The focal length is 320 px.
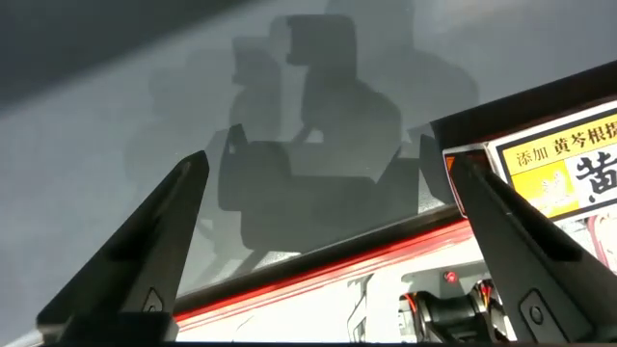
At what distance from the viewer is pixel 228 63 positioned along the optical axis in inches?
6.82

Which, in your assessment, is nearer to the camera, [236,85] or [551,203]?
[551,203]

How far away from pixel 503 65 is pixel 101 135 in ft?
0.721

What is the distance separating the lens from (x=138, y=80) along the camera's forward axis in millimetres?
179

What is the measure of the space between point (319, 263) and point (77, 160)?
0.151 meters

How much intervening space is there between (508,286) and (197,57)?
177mm

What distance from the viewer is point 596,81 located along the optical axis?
5.92 inches

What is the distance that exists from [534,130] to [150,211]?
0.134 metres

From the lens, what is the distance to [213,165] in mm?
174

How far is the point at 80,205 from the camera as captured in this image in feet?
0.595

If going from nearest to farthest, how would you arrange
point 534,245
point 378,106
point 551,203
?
point 534,245
point 551,203
point 378,106

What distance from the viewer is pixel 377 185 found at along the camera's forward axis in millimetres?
165

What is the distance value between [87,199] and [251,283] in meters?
0.106

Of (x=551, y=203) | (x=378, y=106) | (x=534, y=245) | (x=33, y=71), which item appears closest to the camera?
(x=534, y=245)

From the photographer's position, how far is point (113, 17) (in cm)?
18.0

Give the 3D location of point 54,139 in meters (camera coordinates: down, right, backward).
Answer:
(-0.024, -0.147, -0.184)

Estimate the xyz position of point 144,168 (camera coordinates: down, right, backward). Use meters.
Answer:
(-0.007, -0.091, -0.178)

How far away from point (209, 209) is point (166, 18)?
0.362 feet

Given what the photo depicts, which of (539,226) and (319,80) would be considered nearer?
(539,226)

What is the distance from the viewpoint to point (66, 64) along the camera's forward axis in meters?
0.183

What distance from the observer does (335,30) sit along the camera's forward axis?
0.167 meters

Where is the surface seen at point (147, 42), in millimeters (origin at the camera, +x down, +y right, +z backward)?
(-78, -90, -178)

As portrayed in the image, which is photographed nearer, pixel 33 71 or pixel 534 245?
pixel 534 245
